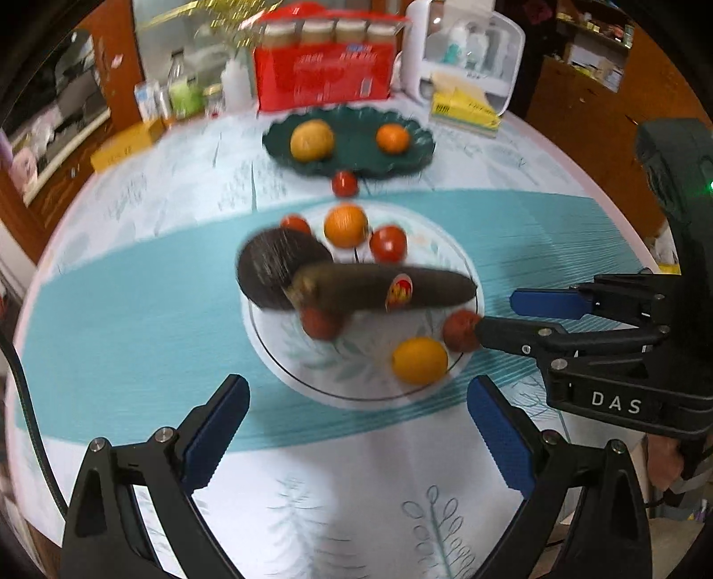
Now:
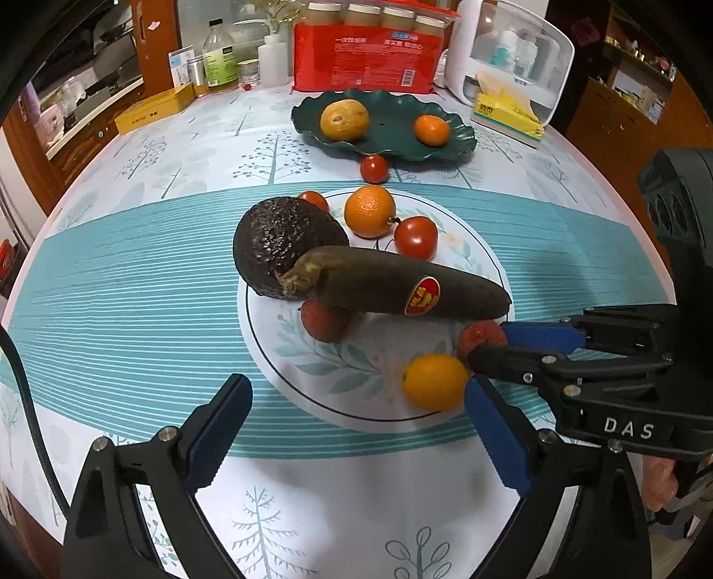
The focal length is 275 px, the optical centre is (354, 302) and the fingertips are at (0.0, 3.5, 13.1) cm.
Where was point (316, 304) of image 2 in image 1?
[312, 311]
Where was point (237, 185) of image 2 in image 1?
[224, 214]
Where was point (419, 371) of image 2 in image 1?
[405, 354]
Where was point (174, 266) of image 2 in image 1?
[176, 294]
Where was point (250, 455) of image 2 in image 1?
[271, 446]
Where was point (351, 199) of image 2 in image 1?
[328, 218]
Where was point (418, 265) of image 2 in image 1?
[393, 268]
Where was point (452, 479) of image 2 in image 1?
[448, 442]
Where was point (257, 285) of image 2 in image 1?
[261, 302]
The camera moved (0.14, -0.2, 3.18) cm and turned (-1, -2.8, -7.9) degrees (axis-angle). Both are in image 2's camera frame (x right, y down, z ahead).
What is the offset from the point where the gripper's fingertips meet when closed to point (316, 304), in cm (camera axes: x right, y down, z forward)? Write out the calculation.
Same point in image 1: (312, 311)
Lens distortion: small
Corrected for the turn = (312, 311) rotated by (1, 2.8, 7.9) degrees = (325, 301)
Shift in x = 325 - 316 = 9 px, too small to triangulate
Depth ≈ 14.6 cm
Right of the camera = (x - centre x) · depth / focal length = (316 - 354) · 14.6 / 275 = -2.0 cm
Down from the camera = (y - centre y) · depth / focal length = (304 - 302) · 14.6 / 275 = 0.1 cm
Offset = (right, down, depth) - fingertips = (-2.0, 0.1, 14.6) - (0.0, 3.5, 13.1) = (-2.0, -3.4, 1.5) cm
Between the fingers? no
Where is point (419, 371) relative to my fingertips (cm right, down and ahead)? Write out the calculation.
Same point in image 1: (405, 354)
Lens distortion: too large to triangulate
Depth ≈ 13.3 cm
Right of the camera ≈ 3.3 cm
Down from the camera ≈ 3.5 cm
Offset = (right, down, depth) - fingertips = (3.3, 3.5, 13.3) - (0.0, 3.5, 13.1) = (3.3, 0.0, 0.2) cm
Between the fingers? maybe
